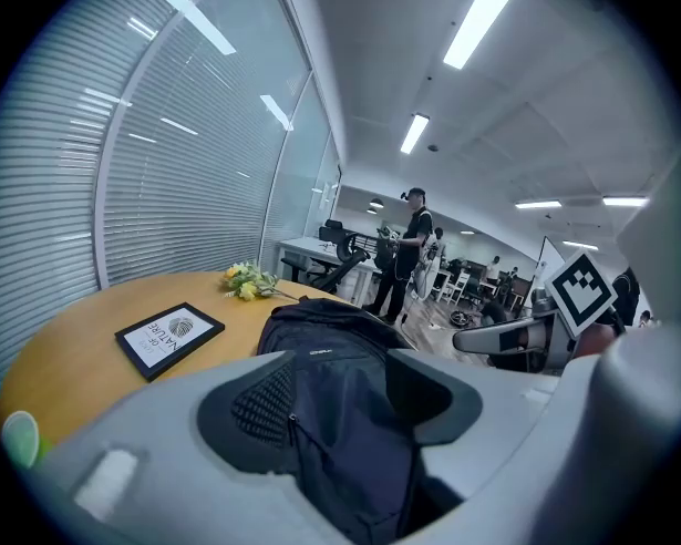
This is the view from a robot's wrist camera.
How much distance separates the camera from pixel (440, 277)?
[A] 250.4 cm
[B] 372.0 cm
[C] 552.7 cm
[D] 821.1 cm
B
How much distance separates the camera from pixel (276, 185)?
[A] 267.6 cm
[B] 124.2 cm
B
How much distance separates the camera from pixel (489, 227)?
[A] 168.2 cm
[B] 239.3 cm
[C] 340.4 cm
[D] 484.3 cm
C
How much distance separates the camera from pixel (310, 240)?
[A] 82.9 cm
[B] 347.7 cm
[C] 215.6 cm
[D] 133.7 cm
C
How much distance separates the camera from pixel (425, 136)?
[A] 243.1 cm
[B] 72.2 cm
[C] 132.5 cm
A
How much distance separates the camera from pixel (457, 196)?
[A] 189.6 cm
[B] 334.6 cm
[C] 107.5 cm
B
